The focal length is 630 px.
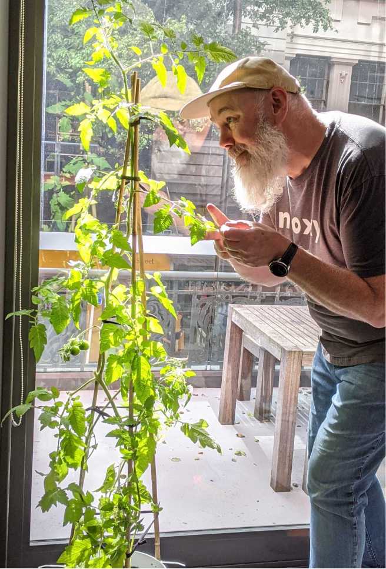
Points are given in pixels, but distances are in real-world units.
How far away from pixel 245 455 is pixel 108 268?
0.82 meters

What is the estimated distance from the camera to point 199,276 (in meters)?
2.10

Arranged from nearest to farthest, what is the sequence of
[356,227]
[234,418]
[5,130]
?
1. [356,227]
2. [5,130]
3. [234,418]

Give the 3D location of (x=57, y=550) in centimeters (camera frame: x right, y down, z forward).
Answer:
(-45, 88, 209)

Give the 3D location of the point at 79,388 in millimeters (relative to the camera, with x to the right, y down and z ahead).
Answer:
(-336, 306, 1862)

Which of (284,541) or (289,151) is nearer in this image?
(289,151)

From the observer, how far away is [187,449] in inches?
85.8

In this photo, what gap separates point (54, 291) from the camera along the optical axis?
1760 millimetres

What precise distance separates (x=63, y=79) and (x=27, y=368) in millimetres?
893

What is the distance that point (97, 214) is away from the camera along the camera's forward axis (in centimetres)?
201

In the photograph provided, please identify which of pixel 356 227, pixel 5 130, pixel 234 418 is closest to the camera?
pixel 356 227

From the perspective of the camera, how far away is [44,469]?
2062 mm

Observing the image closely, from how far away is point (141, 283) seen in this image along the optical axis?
171cm

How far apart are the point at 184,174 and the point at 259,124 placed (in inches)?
15.9

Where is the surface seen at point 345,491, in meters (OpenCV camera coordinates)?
(0.39, 0.53, 1.63)

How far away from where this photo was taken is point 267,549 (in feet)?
7.36

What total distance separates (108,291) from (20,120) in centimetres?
58

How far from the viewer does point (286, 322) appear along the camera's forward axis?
2.20 meters

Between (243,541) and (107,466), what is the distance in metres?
0.56

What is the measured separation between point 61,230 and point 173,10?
753 mm

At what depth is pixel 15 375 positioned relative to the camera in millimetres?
1938

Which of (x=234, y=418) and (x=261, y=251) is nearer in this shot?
(x=261, y=251)
